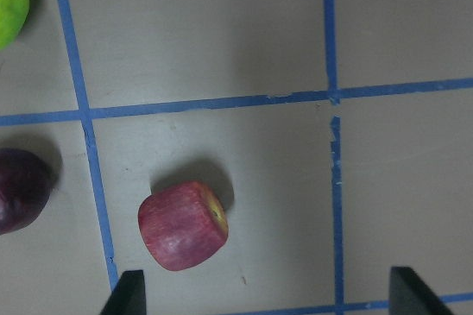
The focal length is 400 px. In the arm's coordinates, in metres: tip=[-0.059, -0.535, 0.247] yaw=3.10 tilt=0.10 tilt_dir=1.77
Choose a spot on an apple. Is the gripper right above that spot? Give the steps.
Apple: pixel (182, 220)
Spot straight below the gripper: (241, 140)
Gap right in the picture: about -0.054 m
Gap up in the picture: about -0.054 m
Picture right, in the arm's axes = (cos(yaw), sin(yaw)) = (cos(3.10), sin(3.10)) = (-0.999, 0.042)
Picture up, in the arm's axes = (-sin(yaw), cos(yaw)) = (-0.042, -0.999)
Move = gap right * picture right + gap up * picture up = -0.054 * (-0.999, 0.042) + (-0.054) * (-0.042, -0.999) = (0.056, 0.052) m
Goal = tip + move = (-0.059, -0.535) + (0.056, 0.052) = (-0.003, -0.483) m
Distance to move = sqrt(0.056^2 + 0.052^2) = 0.076 m
Lined up (within 0.02 m)? 0.076 >= 0.02, so no
